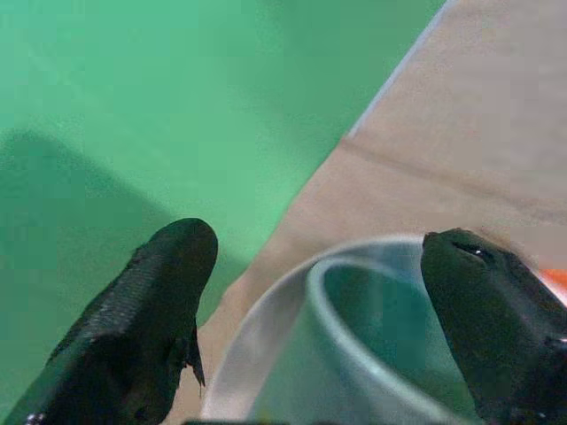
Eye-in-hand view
how far is it the point at (185, 164) to the point at (26, 116)
(Unit: cm) Answer in a sentence.
From the point at (185, 164) to the point at (26, 116) it is 8.2 centimeters.
For the point at (475, 202) and the point at (26, 116), which is farther from the camera? Answer in a sentence.
Of the point at (475, 202) and the point at (26, 116), the more remote from the camera is the point at (475, 202).
distance camera the point at (418, 141)
(Unit: cm) Answer in a sentence.
Looking through the camera, the point at (418, 141) is about 28.5 centimeters away.
Which of the point at (291, 64) and the point at (477, 379) is the camera farther from? Answer in a sentence.
Of the two, the point at (291, 64) and the point at (477, 379), the farther is the point at (291, 64).
I'd like the distance from the camera to the point at (133, 206). (Unit: cm) Answer in a sentence.
The range from the camera to the point at (133, 206) is 21.0 centimeters.
what is distance of the point at (185, 164) to the camera
(Unit: cm) Answer in a sentence.
From the viewpoint of this photo, the point at (185, 164) is 22.0 centimeters away.
how far between the point at (477, 379) and the point at (418, 141)
(Unit: cm) Answer in a sentence.
The point at (418, 141) lies at a distance from the point at (477, 379) of about 23.8 centimeters.
what's the real distance the point at (475, 202) to the point at (133, 206)
(Unit: cm) Answer in a sentence.
Taking depth into account, the point at (475, 202) and the point at (133, 206) are 21.4 centimeters apart.
